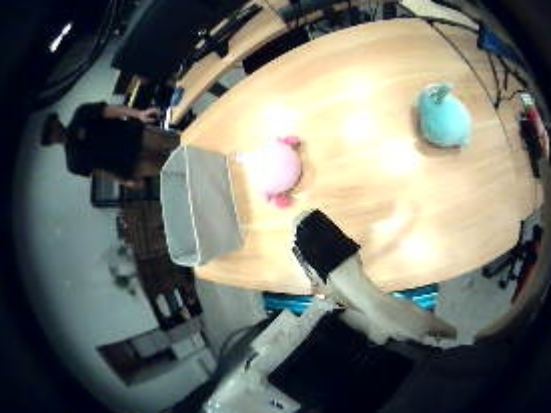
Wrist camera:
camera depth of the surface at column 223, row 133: 51.2 centimetres
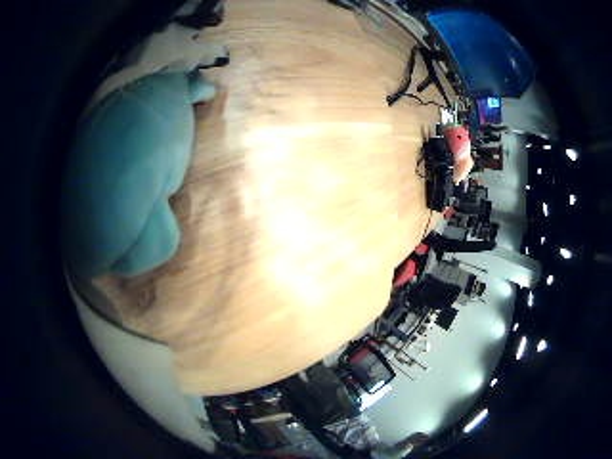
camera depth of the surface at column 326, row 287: 13.5 centimetres
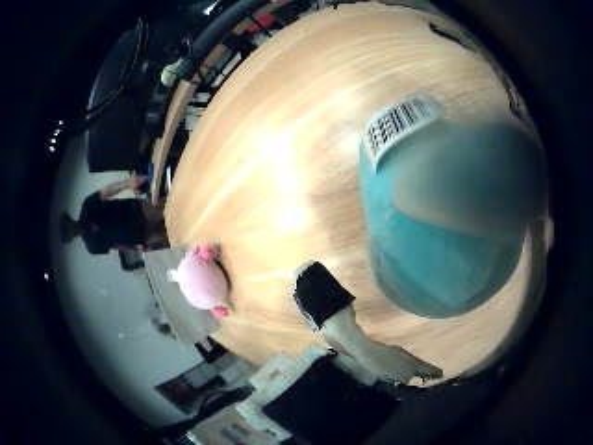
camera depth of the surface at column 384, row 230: 6.6 centimetres
